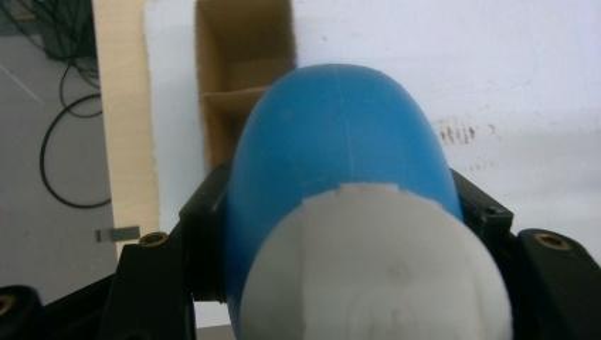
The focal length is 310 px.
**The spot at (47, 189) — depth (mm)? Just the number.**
1059

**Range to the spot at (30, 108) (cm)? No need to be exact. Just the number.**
107

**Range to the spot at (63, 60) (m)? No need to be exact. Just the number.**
1.08

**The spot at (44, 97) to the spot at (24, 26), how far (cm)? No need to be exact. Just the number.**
26

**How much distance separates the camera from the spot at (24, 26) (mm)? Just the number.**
1078

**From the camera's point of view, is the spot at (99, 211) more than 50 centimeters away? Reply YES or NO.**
YES.

